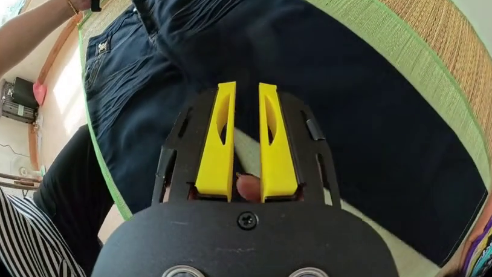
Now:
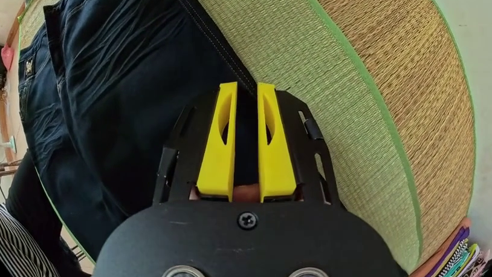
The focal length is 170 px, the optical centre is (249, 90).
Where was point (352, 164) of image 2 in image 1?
[383, 40]
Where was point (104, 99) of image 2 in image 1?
[205, 31]
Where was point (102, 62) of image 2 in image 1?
[200, 14]
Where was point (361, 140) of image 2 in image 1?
[381, 26]
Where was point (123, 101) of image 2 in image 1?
[222, 29]
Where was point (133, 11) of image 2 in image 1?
out of view
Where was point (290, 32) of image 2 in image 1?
out of view
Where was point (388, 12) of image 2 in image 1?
out of view
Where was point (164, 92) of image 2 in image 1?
[254, 16]
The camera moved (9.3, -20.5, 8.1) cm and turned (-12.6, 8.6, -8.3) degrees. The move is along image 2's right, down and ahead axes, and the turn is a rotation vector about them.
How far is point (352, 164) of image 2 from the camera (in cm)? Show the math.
Same point in image 1: (383, 40)
Lens distortion: too large to triangulate
Depth by eye: about 17.9 cm
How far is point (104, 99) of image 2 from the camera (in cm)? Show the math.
Same point in image 1: (205, 31)
Lens distortion: too large to triangulate
Depth by eye: about 18.5 cm
